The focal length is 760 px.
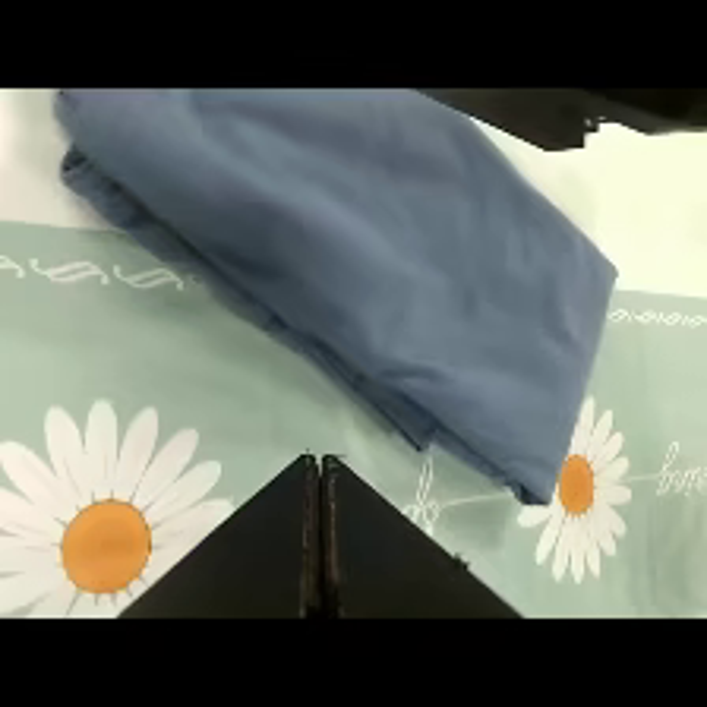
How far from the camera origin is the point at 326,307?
1.226 ft

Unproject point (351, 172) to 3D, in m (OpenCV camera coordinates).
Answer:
(0.012, -0.102, 0.398)

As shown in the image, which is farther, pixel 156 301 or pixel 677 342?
pixel 677 342

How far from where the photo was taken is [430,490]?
0.421m

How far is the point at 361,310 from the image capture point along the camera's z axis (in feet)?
1.253

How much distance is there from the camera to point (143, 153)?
33.1 cm

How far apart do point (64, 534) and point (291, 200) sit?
188mm

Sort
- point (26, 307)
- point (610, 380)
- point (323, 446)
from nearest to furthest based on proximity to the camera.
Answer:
1. point (26, 307)
2. point (323, 446)
3. point (610, 380)

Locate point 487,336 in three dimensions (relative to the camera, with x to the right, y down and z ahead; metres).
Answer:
(0.088, -0.017, 0.424)

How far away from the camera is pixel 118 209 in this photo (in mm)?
331

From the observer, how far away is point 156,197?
335mm

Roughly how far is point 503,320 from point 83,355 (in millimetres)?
233

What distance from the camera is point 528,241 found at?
0.452m

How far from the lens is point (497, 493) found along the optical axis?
450 millimetres

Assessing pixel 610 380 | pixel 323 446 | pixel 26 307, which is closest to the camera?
pixel 26 307

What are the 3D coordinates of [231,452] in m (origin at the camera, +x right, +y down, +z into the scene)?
(-0.045, 0.041, 0.354)

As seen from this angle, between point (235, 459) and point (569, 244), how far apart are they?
0.253m

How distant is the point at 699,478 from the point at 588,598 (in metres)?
0.157

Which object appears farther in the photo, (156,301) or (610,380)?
(610,380)

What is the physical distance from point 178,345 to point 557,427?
0.226 meters

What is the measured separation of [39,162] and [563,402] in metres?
0.308

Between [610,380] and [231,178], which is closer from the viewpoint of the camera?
[231,178]

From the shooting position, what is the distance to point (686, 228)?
59.4cm
